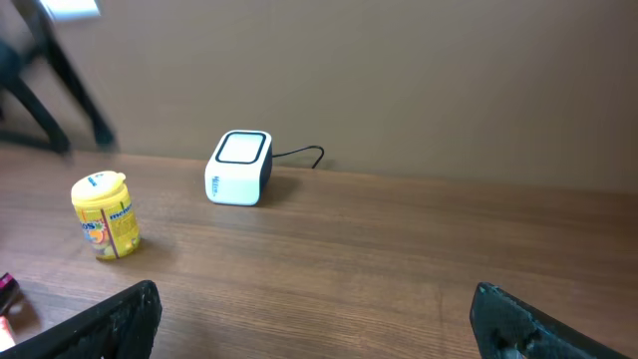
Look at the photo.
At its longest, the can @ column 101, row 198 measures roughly 10.4 cm.
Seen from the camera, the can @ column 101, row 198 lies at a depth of 36.3 cm.
